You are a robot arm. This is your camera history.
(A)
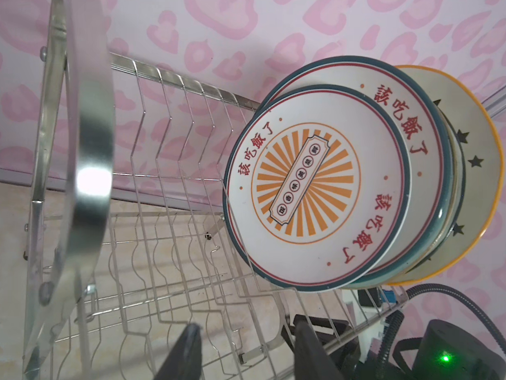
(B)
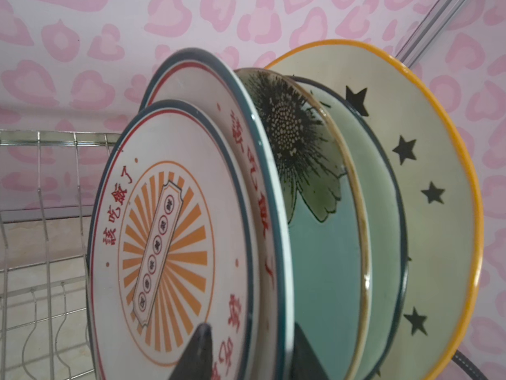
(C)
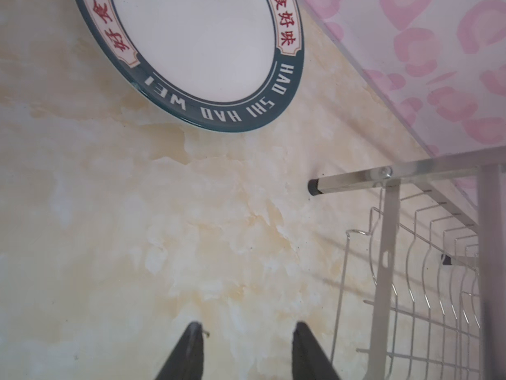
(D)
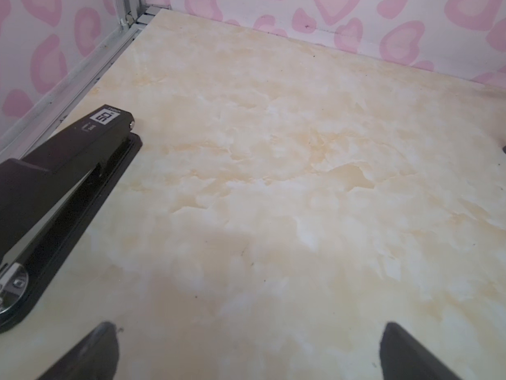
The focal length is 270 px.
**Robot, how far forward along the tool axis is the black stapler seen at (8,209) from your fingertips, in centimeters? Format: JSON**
{"result_cm": 5.3}

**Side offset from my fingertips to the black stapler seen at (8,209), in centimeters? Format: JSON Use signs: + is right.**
{"right_cm": -11.3}

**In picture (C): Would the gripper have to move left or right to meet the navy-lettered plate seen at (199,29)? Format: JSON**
{"result": "left"}

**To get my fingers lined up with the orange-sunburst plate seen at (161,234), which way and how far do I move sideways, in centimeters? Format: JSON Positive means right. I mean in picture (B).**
{"right_cm": -4.5}

